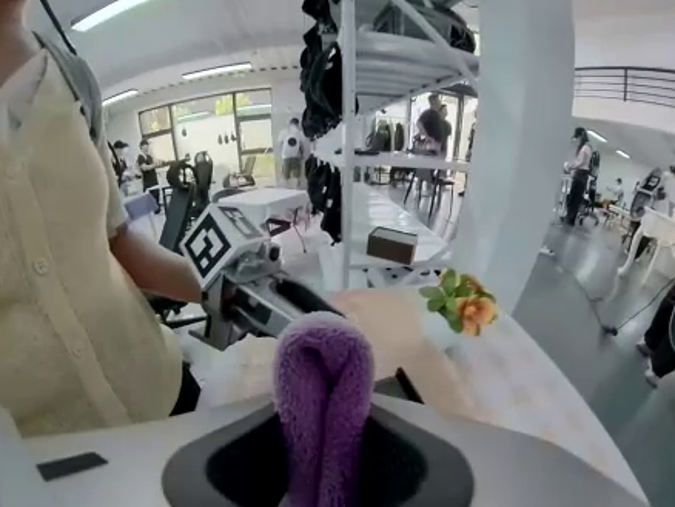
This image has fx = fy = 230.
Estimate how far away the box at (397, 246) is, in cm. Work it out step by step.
Physical span ≈ 20.5 cm
Endpoints: (369, 239), (415, 251)
Span in pixels = √((415 - 369)² + (251 - 239)²) = 48 px
Depth = focal length × physical span / span in pixels = 230 × 20.5 / 48 = 98.2 cm
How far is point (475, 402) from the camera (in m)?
0.280
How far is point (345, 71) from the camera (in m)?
0.574
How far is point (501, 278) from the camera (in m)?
0.727
